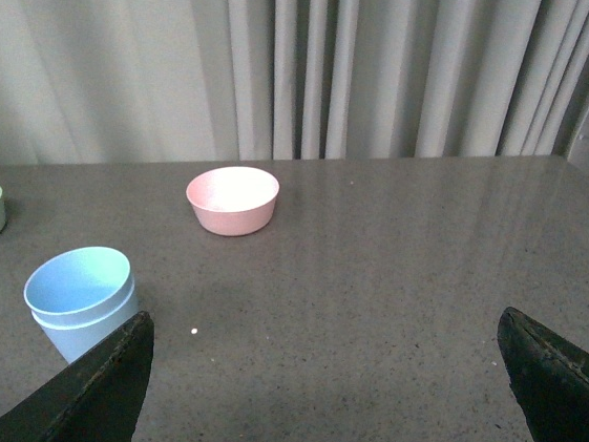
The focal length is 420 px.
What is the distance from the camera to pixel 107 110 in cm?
68.2

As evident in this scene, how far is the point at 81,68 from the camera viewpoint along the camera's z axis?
0.637 meters

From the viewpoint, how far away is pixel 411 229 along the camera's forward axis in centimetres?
54.5

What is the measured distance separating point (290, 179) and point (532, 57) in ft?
1.358

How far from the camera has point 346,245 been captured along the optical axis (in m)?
0.514

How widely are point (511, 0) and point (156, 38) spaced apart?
1.681 ft

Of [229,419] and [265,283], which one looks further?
[265,283]

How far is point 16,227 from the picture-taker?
54.7 cm

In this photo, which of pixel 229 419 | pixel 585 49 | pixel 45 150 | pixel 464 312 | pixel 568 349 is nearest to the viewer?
pixel 568 349

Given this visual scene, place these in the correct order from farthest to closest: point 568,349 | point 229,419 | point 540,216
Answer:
point 540,216
point 229,419
point 568,349

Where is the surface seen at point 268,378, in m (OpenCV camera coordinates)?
(-0.022, 0.134, 0.353)

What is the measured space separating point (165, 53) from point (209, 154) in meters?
0.175

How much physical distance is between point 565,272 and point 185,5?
59.7 cm

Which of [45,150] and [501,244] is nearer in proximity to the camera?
[501,244]

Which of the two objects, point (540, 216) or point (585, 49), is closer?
point (540, 216)

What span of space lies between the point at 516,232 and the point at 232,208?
378mm

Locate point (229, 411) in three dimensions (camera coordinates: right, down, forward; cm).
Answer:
(-5.2, 15.1, 32.7)

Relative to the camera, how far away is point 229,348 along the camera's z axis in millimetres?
380

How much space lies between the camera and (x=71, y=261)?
1.150 feet

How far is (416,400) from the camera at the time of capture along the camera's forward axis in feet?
1.102

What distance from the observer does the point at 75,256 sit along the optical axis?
0.350 metres

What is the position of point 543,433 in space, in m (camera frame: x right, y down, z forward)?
(0.051, 0.043, 0.084)

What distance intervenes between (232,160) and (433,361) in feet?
1.601
